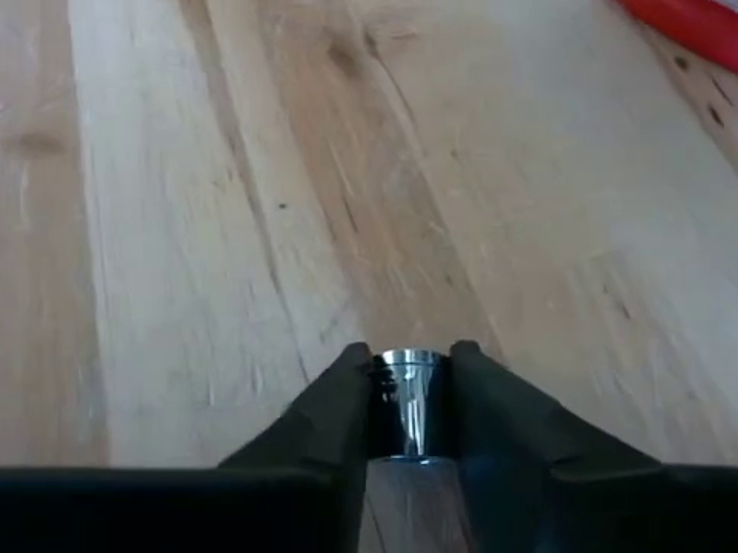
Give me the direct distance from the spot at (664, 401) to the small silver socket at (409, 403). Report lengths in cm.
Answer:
5.4cm
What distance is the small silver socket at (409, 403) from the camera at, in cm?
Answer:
9.2cm
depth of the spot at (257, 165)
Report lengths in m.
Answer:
0.124m
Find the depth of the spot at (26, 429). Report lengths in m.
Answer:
0.098m
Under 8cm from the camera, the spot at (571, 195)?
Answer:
No
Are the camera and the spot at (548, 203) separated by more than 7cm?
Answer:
Yes
